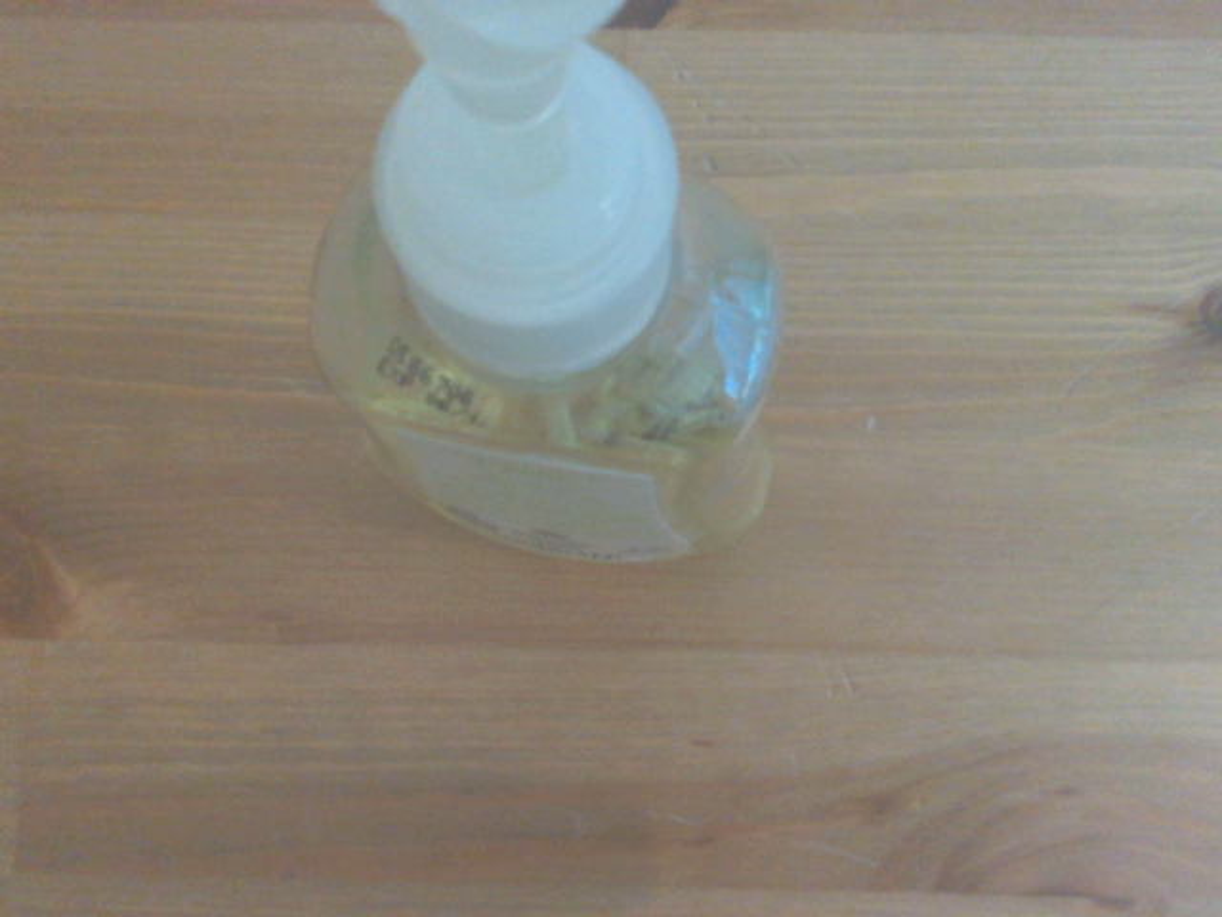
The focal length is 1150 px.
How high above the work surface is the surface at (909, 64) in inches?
0.0 inches
